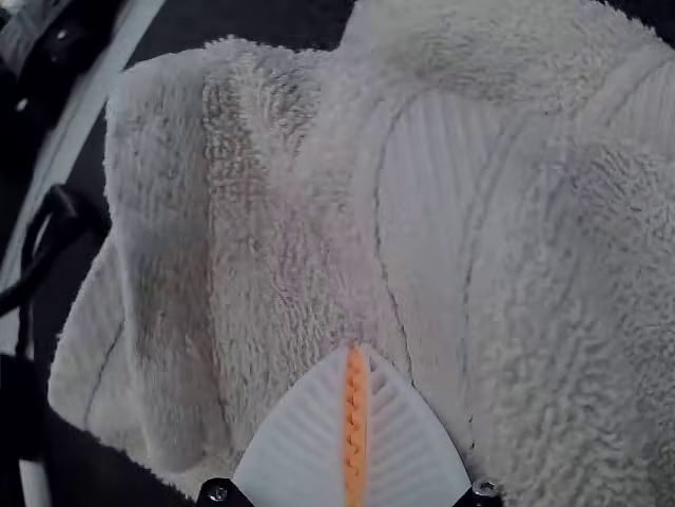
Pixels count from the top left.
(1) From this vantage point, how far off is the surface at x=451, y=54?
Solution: 105 millimetres
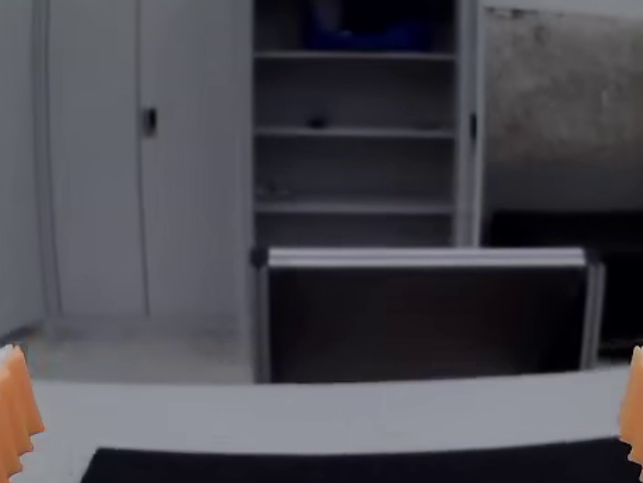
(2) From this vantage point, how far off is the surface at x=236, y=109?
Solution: 3413 millimetres
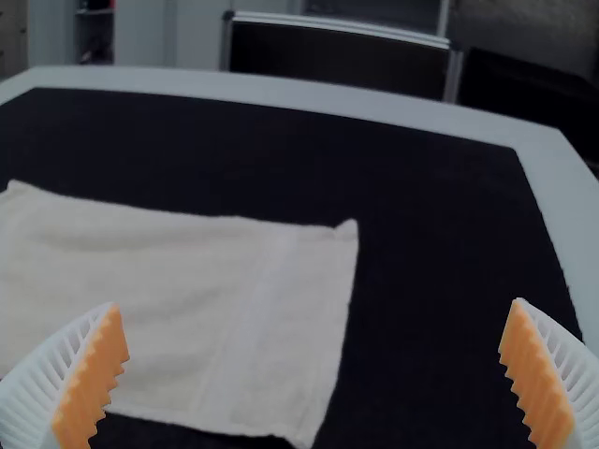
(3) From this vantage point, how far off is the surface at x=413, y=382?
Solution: 357 millimetres
